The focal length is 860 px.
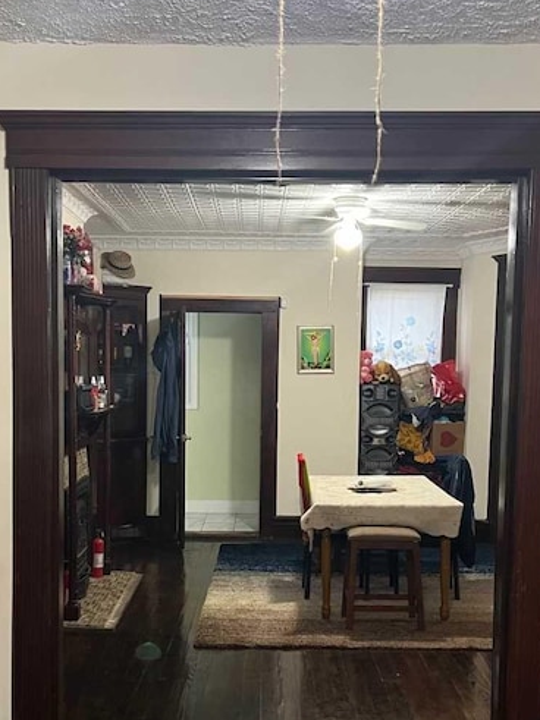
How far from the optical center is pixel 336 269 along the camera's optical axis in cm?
732

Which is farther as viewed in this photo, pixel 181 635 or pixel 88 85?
pixel 181 635

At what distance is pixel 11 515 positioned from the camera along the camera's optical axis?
2.98 m

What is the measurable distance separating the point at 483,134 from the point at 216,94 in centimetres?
92

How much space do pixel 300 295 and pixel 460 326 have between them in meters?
1.40

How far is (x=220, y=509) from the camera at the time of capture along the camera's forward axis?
8526 mm

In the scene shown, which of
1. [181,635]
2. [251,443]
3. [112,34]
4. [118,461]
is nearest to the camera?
[112,34]

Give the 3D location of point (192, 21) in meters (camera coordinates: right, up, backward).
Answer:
(-0.24, 1.06, -2.84)

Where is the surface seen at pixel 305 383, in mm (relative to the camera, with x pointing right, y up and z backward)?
(302, -207, -7295)

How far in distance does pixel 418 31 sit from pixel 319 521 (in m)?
2.81

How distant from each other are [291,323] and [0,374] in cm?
447

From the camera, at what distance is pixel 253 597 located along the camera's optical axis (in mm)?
5420

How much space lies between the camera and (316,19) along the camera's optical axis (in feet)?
9.27

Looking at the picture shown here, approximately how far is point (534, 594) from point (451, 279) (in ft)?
15.6

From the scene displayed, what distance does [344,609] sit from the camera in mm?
4907

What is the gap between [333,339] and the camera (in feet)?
23.9

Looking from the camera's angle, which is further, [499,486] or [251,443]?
[251,443]

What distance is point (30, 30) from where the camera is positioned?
9.52ft

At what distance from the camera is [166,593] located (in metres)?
5.49

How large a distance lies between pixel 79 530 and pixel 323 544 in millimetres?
1482

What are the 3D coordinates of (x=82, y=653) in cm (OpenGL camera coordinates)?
(-98, -153, -435)

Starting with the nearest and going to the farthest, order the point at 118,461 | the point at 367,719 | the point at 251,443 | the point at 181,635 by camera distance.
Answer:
the point at 367,719
the point at 181,635
the point at 118,461
the point at 251,443

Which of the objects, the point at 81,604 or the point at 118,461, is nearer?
the point at 81,604
